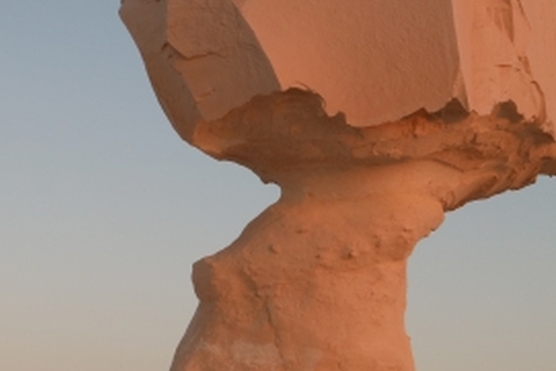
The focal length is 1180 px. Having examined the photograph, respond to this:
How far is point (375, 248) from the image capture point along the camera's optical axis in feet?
28.9

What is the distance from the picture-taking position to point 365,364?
8671 millimetres

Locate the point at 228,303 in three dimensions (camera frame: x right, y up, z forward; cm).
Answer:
(-38, -90, 899)

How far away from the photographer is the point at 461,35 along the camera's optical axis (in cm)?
811

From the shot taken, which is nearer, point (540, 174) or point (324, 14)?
point (324, 14)

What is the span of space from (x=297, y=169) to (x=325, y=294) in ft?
3.34

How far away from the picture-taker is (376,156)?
870cm

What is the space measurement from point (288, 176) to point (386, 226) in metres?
0.92

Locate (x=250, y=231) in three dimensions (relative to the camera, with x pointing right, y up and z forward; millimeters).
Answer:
(-217, -362, 9219)

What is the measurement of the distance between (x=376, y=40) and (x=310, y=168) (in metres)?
1.33

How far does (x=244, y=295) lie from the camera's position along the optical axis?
894 cm

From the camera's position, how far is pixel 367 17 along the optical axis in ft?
26.8

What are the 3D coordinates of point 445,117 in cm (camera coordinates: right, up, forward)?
(118, 49, 845)

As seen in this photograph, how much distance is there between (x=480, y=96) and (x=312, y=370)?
7.54 ft

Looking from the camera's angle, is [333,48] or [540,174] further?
[540,174]

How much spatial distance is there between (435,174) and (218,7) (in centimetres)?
213

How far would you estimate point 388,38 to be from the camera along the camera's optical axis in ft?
26.7

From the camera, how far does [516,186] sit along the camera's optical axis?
9.91m

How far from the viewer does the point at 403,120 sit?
336 inches

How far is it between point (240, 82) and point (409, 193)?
5.20 ft
